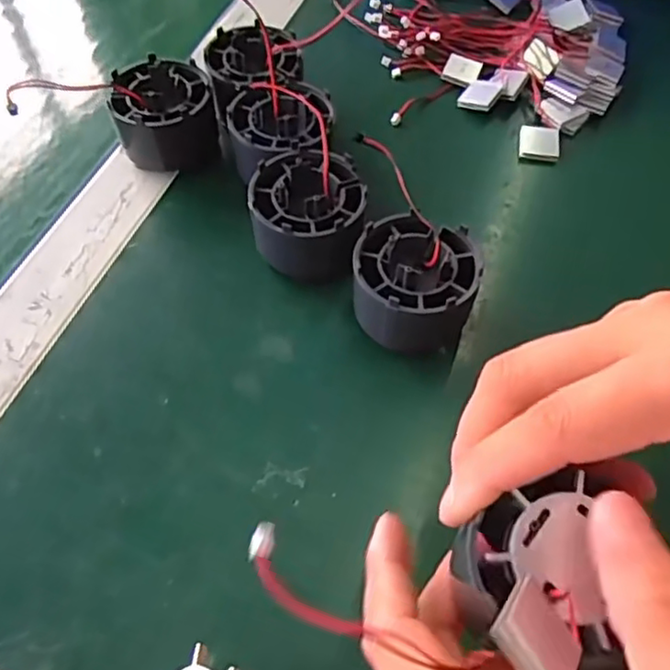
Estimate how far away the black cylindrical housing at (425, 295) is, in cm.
27.0
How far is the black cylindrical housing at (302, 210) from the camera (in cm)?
29.1
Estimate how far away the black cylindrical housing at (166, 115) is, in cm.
32.9
